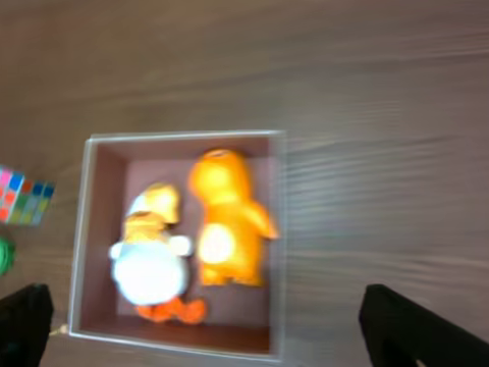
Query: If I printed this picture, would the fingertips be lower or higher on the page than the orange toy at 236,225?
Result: Lower.
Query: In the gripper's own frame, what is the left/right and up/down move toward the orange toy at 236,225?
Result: 3.3 centimeters to the right, then 9.7 centimeters down.
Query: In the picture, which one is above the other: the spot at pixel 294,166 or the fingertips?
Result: The spot at pixel 294,166.
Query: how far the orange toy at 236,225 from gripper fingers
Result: 22.3 centimeters.
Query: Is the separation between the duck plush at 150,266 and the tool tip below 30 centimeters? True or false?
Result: True.
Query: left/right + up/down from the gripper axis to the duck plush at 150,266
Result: 5.1 centimeters to the left, then 13.9 centimeters down.
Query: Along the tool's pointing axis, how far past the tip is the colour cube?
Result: 27.6 centimeters.
